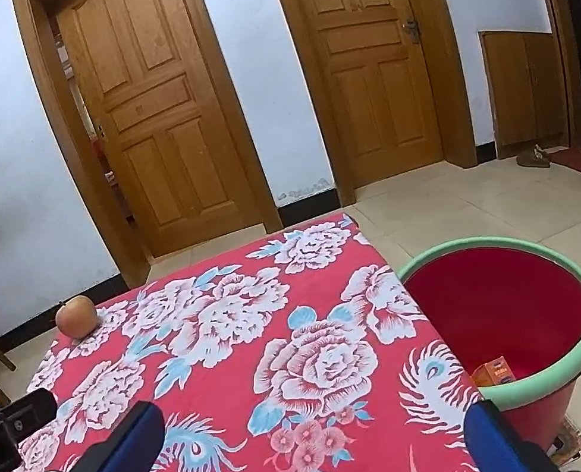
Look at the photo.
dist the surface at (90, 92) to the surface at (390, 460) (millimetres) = 2370
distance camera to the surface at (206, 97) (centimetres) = 194
